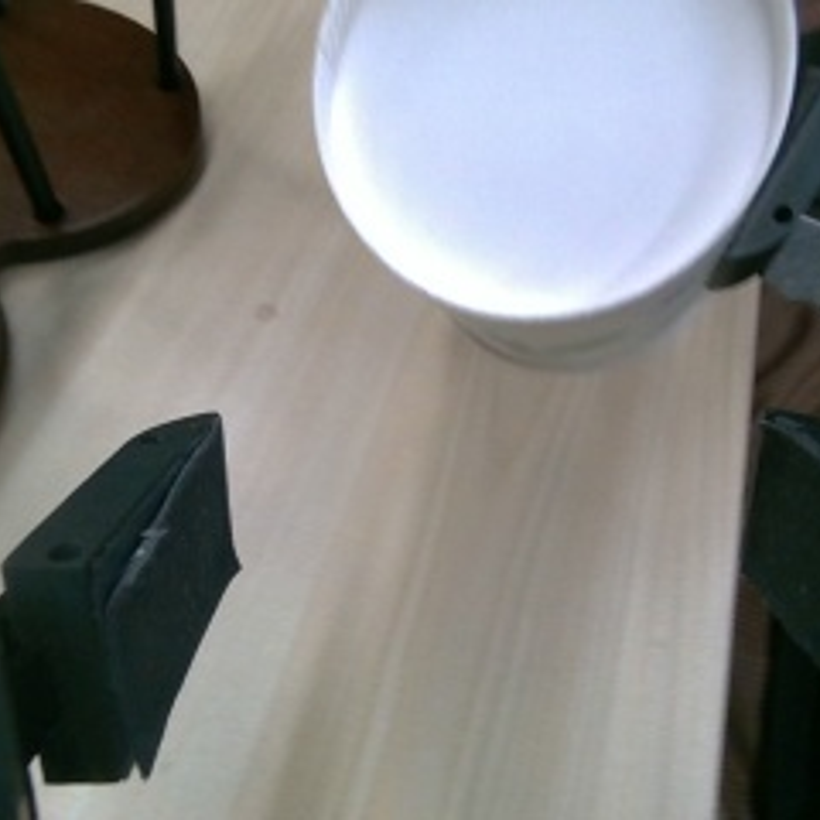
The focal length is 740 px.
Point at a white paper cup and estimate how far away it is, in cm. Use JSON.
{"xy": [551, 131], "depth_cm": 8.3}
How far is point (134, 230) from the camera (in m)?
0.223
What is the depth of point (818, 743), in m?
0.246
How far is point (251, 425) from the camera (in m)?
0.200
